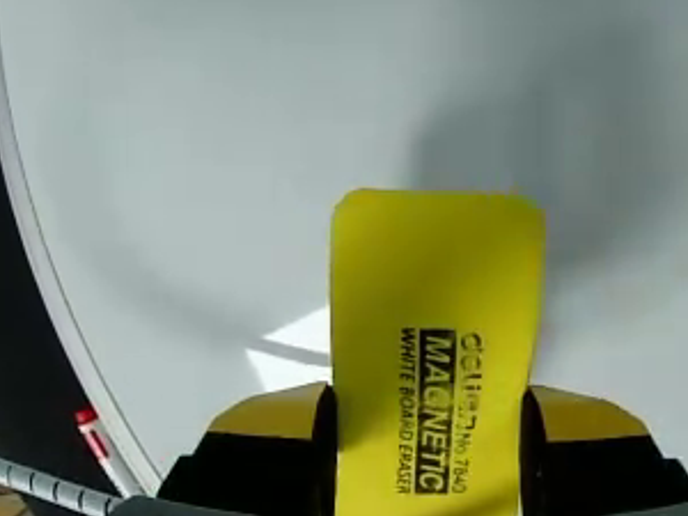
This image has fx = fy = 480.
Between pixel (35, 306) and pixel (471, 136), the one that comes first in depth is pixel (471, 136).
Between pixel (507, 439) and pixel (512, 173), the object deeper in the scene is pixel (512, 173).
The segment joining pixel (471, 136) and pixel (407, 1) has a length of 0.059 m.
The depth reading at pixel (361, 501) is 0.115 m.
